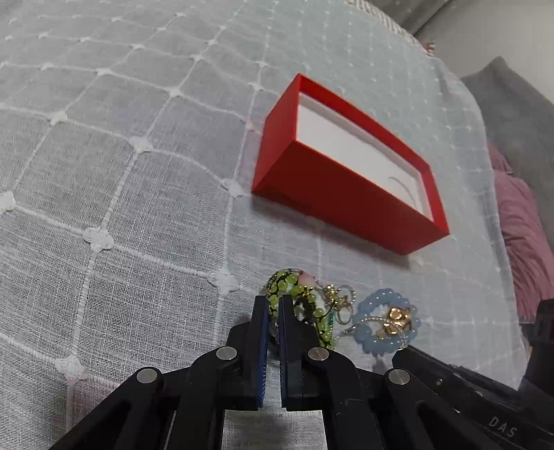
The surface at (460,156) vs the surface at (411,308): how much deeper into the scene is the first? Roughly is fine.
About 338 mm.
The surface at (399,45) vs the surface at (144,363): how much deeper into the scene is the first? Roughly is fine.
About 490 mm.
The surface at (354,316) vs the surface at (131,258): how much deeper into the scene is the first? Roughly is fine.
About 59 mm.
